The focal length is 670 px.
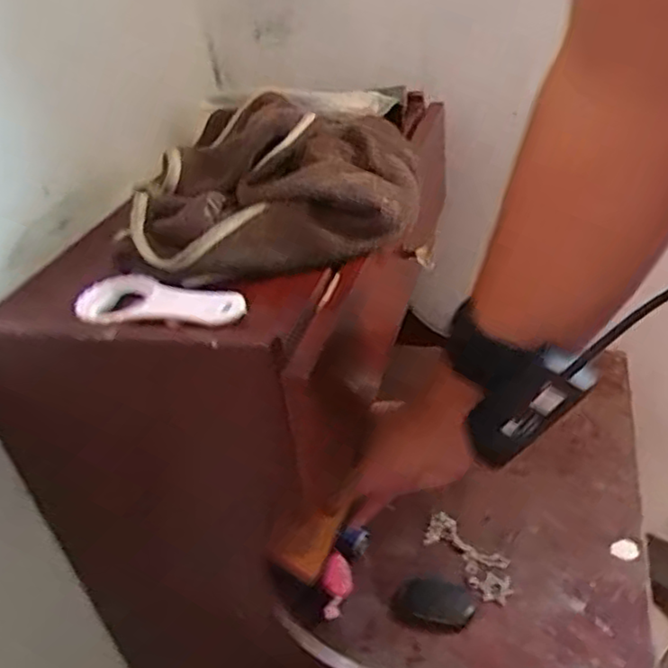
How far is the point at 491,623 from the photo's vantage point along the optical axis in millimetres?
495

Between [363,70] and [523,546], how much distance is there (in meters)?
0.440

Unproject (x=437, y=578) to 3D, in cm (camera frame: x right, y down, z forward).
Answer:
(8.3, 19.5, 53.2)

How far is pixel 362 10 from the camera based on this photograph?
59.8cm

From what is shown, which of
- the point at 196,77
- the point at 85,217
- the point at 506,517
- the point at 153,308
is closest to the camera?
the point at 153,308

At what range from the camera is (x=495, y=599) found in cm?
51.0

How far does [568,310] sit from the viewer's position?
332 mm

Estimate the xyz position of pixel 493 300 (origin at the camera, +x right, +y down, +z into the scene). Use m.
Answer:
(0.088, -0.019, 0.366)

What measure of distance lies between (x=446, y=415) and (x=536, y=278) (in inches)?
6.01

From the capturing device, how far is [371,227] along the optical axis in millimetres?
394

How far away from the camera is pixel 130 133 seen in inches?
21.58

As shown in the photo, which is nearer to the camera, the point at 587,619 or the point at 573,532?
the point at 587,619

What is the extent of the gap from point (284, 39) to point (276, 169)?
0.302 meters

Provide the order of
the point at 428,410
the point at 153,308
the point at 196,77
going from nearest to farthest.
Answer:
1. the point at 153,308
2. the point at 428,410
3. the point at 196,77

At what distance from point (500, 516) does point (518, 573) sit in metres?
0.060

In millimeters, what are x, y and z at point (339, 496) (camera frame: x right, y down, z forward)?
(4, 111, 455)

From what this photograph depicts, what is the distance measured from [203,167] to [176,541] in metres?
0.310

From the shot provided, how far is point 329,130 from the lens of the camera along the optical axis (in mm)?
427

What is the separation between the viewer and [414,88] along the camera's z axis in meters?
0.621

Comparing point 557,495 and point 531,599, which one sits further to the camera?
point 557,495

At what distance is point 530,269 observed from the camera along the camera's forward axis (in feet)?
1.115

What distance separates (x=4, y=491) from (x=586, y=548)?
1.431 ft

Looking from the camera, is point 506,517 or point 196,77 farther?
point 196,77
